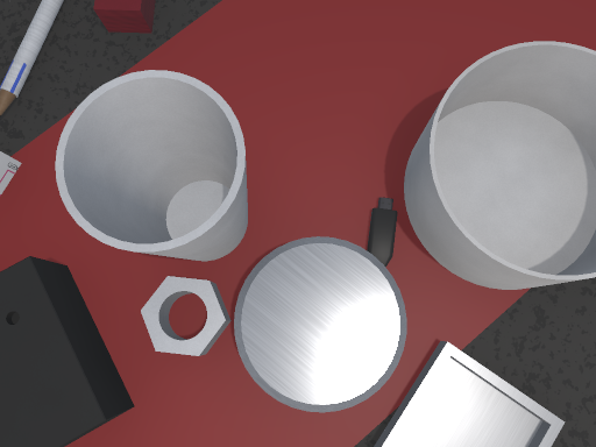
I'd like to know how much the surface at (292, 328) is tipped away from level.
Around 0°

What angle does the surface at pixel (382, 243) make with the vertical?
Around 90°

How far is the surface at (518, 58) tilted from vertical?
Around 0°

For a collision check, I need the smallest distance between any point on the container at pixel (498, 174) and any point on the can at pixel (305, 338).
Around 3 centimeters

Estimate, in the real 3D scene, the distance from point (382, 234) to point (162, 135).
Around 13 centimeters

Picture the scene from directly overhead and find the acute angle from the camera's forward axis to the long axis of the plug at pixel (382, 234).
Around 12°

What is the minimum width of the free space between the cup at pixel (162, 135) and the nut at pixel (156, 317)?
Around 1 centimeter

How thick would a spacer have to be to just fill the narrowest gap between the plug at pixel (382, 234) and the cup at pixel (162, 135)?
Around 7 centimeters

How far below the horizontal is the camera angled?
Around 79°

